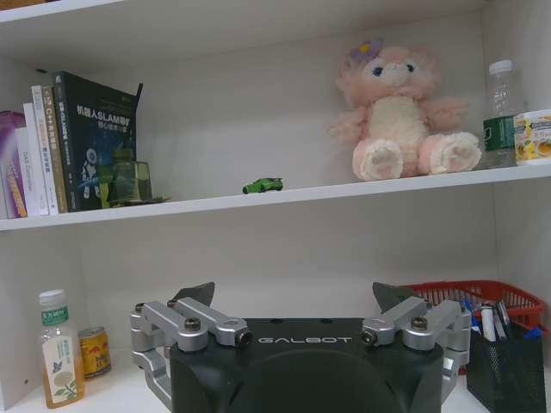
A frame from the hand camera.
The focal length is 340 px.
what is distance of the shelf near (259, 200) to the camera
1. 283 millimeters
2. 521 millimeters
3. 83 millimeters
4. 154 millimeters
2.

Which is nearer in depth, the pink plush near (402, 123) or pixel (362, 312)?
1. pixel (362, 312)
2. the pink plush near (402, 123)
2.

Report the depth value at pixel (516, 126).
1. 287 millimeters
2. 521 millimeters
2.

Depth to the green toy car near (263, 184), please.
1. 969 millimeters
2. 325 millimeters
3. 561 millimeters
3.

